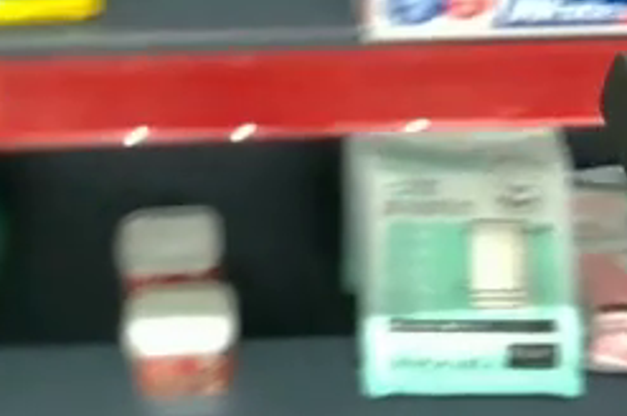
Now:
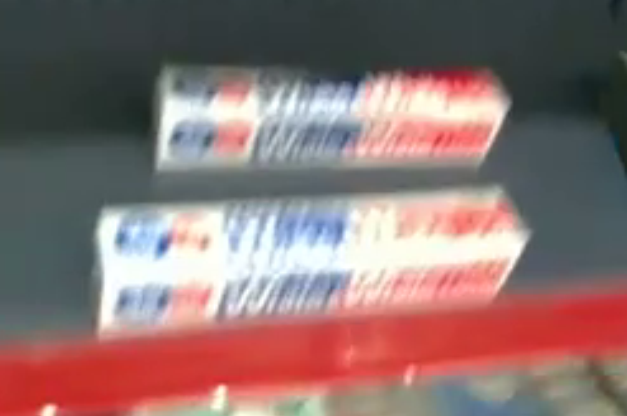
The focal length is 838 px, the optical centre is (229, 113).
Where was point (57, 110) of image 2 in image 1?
out of view
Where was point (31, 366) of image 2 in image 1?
[302, 72]
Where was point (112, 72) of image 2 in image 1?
out of view
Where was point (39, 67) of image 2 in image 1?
out of view
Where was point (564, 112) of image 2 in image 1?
out of view
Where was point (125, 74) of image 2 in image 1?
out of view
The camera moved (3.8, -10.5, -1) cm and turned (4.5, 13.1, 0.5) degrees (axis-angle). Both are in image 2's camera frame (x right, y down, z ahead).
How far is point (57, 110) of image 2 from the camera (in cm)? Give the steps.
Match in image 1: out of view, so can't triangulate
Depth by eye: about 51.8 cm
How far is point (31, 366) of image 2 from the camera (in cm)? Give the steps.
Match in image 1: (302, 72)
Lens distortion: small
Without the rotation = (302, 72) rotated by (-4.5, -13.1, -0.5) degrees = (109, 138)
Disparity in y = 138 - 366 = -228 px
Pixels from centre = 138 - 113 = 25 px
Depth = (focal length * move down - pixels from centre * move ahead) / disparity = (838 * (-10.5) - 25 * (-1)) / (-228) = (-8799 - (-25)) / (-228) = -8774 / (-228) = 38.5 cm
